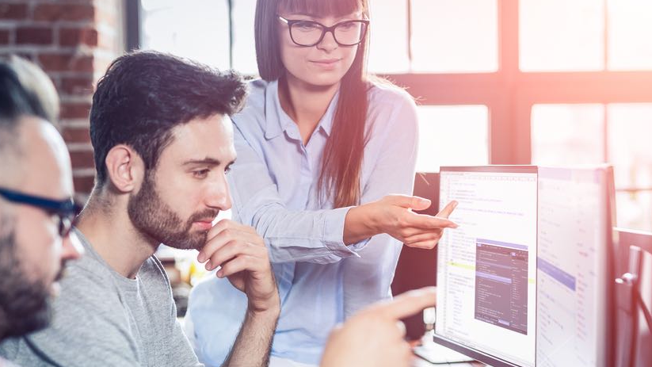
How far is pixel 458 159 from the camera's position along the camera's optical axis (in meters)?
3.22

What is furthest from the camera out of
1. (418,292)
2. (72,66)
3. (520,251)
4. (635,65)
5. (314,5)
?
(635,65)

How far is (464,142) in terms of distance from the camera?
319 cm

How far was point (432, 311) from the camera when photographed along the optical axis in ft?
8.06

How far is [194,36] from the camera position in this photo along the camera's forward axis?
10.3 ft

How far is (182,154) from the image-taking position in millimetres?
1314

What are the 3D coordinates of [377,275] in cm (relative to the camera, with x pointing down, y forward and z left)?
(23, 182, -13)

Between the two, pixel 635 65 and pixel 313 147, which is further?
pixel 635 65

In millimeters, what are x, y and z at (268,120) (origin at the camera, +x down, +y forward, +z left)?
(-157, 1837, 142)

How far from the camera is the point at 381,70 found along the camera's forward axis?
10.4 feet

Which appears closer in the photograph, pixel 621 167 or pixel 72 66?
pixel 72 66

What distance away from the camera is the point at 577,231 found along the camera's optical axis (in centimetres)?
103

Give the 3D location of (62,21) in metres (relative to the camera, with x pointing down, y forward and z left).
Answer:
(-0.56, 2.58, 0.91)

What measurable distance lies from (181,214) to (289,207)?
0.55 metres

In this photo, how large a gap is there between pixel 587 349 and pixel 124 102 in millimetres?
863

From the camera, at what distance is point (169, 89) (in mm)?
1313

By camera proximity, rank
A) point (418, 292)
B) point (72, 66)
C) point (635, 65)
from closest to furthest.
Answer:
point (418, 292) < point (72, 66) < point (635, 65)

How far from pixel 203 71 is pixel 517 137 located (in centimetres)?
208

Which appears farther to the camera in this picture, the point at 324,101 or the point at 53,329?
the point at 324,101

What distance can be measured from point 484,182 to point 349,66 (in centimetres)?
54

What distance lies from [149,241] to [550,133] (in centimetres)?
231

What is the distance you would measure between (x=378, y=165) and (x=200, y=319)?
576 mm

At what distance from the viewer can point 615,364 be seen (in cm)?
99
